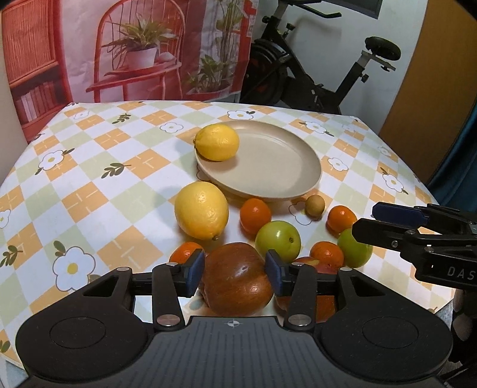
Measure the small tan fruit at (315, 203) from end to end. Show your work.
Physical size ≈ 3.0 cm
Edge pixels: (315, 194), (315, 217)
Size in pixels = 217 - 194 = 23 px
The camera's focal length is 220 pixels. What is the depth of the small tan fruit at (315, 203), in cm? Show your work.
Distance = focal length · physical size / size in pixels = 220 · 3.0 / 23 = 28.7 cm
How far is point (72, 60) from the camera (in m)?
0.485
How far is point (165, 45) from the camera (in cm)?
74.6
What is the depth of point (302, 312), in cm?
6.4
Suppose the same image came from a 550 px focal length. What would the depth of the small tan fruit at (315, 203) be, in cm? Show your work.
Distance = focal length · physical size / size in pixels = 550 · 3.0 / 23 = 71.7 cm
